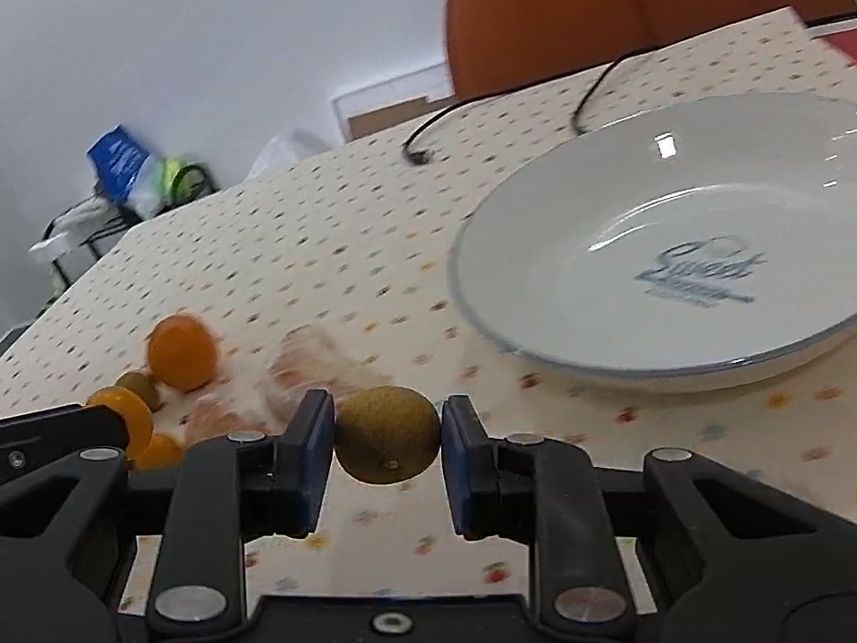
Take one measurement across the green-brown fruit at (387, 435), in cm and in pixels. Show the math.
Real size ≈ 1.9 cm
Edges: (387, 386), (387, 483)
Apparent size = 483 - 386 = 97 px
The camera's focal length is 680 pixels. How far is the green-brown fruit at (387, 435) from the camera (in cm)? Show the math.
Depth = focal length × real size / apparent size = 680 × 1.9 / 97 = 13.3 cm
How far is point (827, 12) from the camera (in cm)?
59.0
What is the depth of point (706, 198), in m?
0.297
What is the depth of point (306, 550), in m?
0.215
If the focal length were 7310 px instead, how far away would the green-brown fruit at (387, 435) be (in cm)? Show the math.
Depth = focal length × real size / apparent size = 7310 × 1.9 / 97 = 143.2 cm
